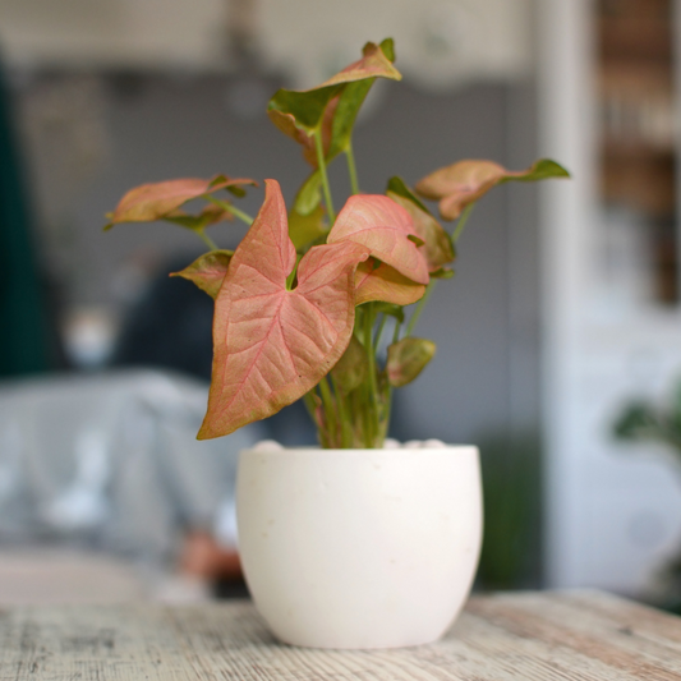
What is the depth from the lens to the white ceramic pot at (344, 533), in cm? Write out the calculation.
Edges: (239, 546), (481, 546)
True size parallel to the image plane: about 15.7 cm
Size in pixels = 481 - 239 = 242 px
Focal length: about 830 px
Depth = focal length * true size / size in pixels = 830 * 15.7 / 242 = 53.8 cm
